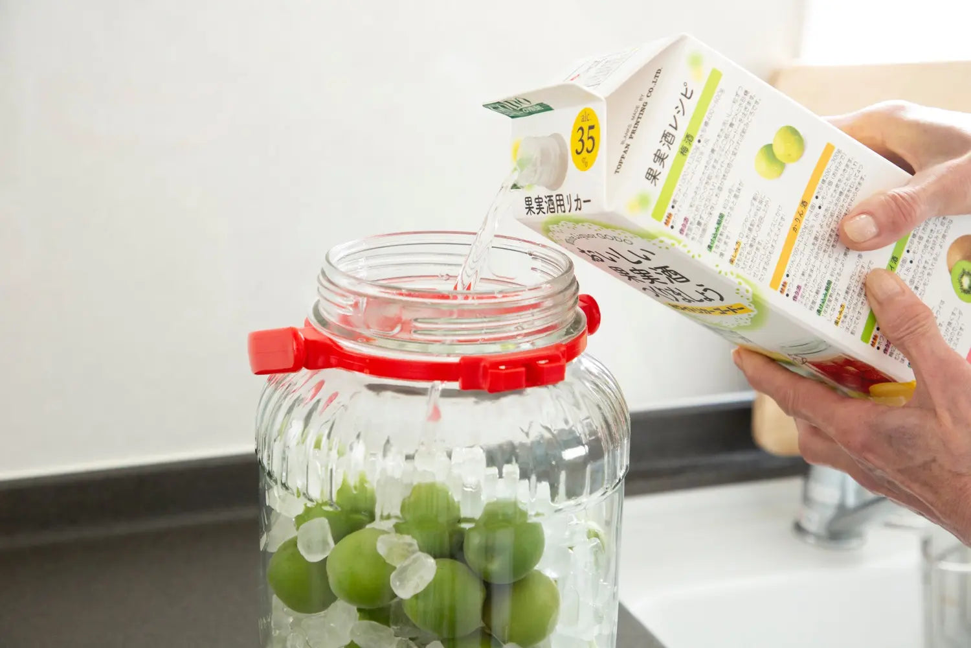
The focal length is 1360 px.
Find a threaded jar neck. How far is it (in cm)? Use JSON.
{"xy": [430, 301], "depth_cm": 59.6}
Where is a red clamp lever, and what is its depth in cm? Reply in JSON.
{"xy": [446, 370], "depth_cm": 58.8}
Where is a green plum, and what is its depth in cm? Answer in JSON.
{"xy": [503, 543], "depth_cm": 60.0}
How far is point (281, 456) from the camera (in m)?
0.651
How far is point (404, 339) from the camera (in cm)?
60.0
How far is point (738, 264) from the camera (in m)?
0.591
